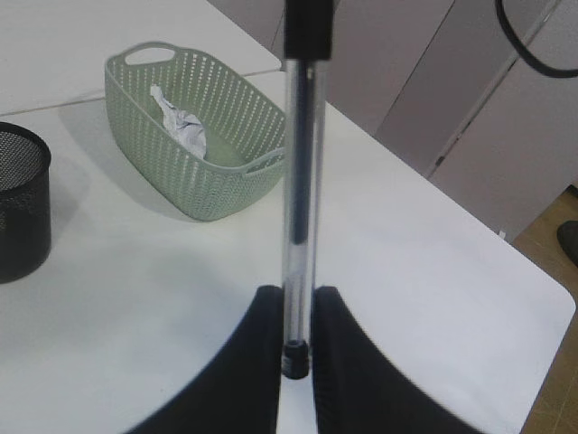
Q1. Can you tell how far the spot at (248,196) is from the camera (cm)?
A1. 48.3

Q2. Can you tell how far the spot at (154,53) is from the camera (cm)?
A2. 69.1

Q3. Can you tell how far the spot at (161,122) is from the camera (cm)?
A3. 52.3

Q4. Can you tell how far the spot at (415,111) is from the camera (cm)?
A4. 194.5

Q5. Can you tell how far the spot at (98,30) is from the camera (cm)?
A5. 68.8

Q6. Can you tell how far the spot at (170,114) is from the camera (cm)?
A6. 49.6

